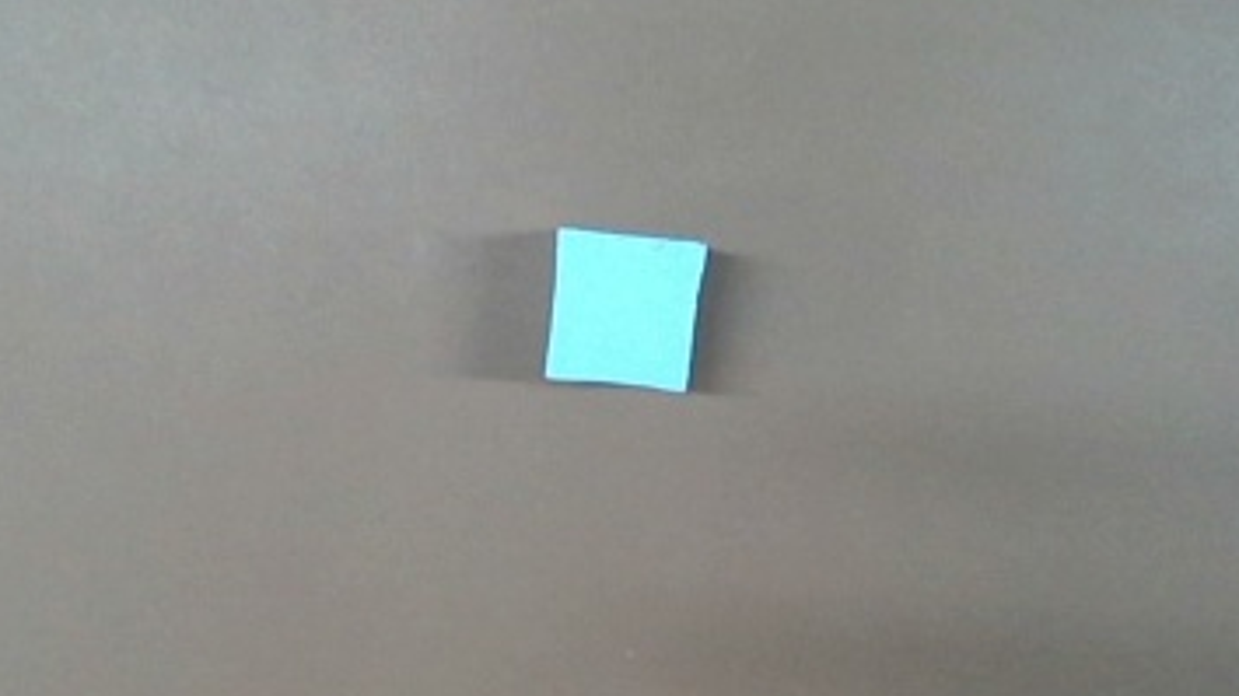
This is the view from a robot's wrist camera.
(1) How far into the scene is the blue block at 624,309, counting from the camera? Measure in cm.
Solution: Roughly 53.8 cm
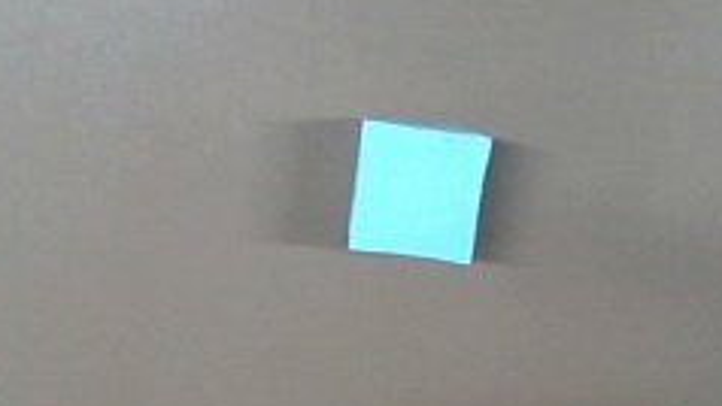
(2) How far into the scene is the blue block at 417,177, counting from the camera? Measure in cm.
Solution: Roughly 53.9 cm
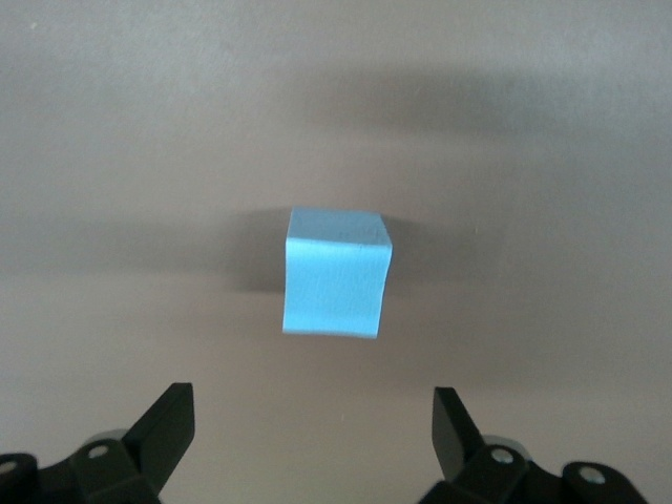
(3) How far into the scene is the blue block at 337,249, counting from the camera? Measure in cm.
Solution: Roughly 21.9 cm
